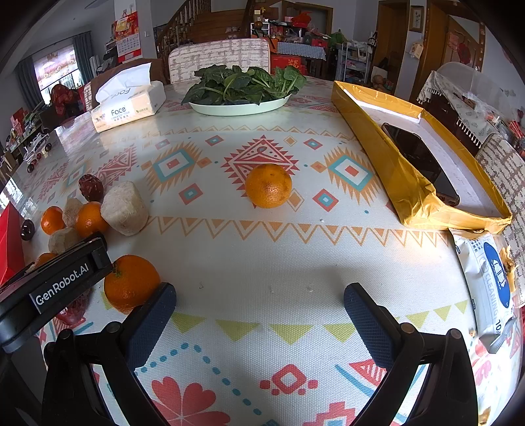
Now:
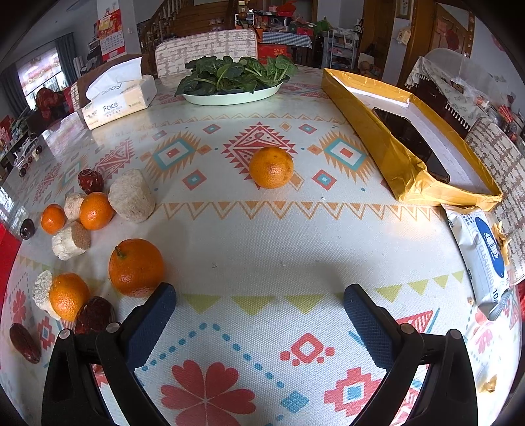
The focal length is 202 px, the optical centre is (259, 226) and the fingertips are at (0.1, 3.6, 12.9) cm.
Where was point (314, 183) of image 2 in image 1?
[314, 203]
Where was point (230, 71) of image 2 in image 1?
[237, 81]
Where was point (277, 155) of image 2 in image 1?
[275, 173]
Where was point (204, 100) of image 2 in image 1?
[210, 110]
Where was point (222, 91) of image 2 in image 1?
[228, 102]
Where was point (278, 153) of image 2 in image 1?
[275, 171]
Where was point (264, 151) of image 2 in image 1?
[261, 168]
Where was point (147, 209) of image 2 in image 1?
[138, 223]
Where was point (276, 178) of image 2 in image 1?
[272, 198]
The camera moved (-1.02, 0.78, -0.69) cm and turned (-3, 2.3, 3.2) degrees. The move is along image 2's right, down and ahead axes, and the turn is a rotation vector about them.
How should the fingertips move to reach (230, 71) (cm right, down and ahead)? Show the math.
Match in image 1: (237, 81)
Lens distortion: significant, but it mostly cancels in the depth
Corrected for the turn = (237, 81) rotated by (3, -2.3, -3.2) degrees = (219, 65)
Parallax in x = 219 − 230 = -11 px
Pixels from centre = 219 − 259 = -40 px
Depth = (focal length × move right − pixels from centre × move ahead) / parallax = (202 × (-1.02) − (-40) × (-0.69)) / (-11) = (-206.04 − 27.6) / (-11) = -233.64 / (-11) = 21.2 cm
Right of the camera ≈ -3.9 cm
Down from the camera ≈ -21.0 cm
From the fingertips = (right, down, depth) − fingertips = (-3.9, -21.0, 21.2) − (0.1, 3.6, 12.9) = (-4.0, -24.6, 8.3) cm
Between the fingers? no
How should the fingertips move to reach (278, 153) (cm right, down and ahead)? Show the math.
Match in image 1: (275, 171)
Lens distortion: small
Corrected for the turn = (275, 171) rotated by (3, -2.3, -3.2) degrees = (264, 159)
Parallax in x = 264 − 278 = -14 px
Pixels from centre = 264 − 259 = 5 px
Depth = (focal length × move right − pixels from centre × move ahead) / parallax = (202 × (-1.02) − 5 × (-0.69)) / (-14) = (-206.04 − (-3.45)) / (-14) = -202.59 / (-14) = 14.5 cm
Right of the camera ≈ 1.4 cm
Down from the camera ≈ -5.5 cm
From the fingertips = (right, down, depth) − fingertips = (1.4, -5.5, 14.5) − (0.1, 3.6, 12.9) = (1.3, -9.1, 1.6) cm
Between the fingers? no
